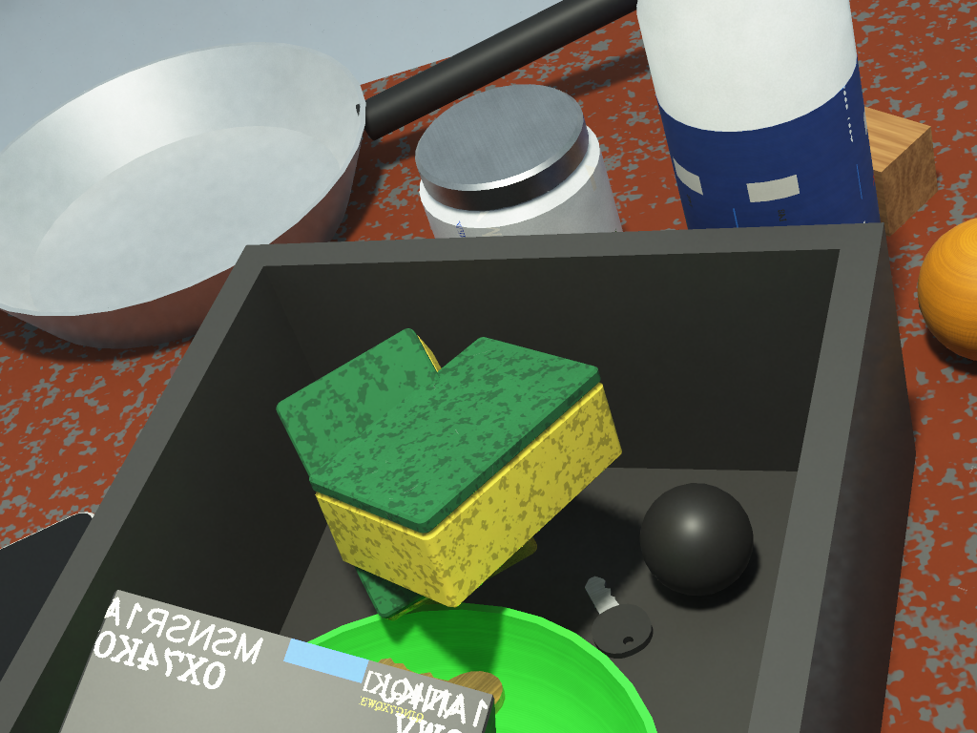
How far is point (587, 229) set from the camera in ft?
2.407

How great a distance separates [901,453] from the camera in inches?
24.55

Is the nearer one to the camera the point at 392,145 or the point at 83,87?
the point at 392,145

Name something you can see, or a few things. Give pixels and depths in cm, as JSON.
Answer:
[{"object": "pan", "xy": [210, 173], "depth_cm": 95.6}, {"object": "key", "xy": [617, 622], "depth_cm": 63.3}]

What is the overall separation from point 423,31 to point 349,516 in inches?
78.58

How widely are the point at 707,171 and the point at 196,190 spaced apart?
41.4 centimetres

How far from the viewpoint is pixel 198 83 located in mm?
986

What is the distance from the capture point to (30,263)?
93.5 centimetres

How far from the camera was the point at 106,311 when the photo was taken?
2.653 ft

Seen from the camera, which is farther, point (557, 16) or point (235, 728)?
point (557, 16)

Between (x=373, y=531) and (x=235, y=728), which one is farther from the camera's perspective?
(x=373, y=531)

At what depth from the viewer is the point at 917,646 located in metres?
0.596

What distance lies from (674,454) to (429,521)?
0.585 ft

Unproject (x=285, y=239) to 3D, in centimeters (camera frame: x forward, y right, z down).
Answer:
(82.4, -10.1, -6.4)

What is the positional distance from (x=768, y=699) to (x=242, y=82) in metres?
0.627

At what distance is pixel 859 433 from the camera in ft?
1.753

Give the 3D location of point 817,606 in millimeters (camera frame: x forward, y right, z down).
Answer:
(471, 94, 69)

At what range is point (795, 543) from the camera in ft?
1.609
